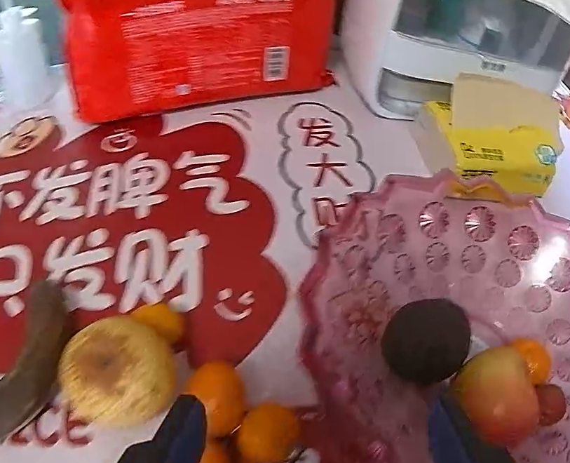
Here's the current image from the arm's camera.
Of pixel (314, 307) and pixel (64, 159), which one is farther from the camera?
Pixel (64, 159) is further.

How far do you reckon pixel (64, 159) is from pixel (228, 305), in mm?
That's roughly 242 millimeters.

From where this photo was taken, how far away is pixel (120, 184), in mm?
Looks like 381 millimeters.

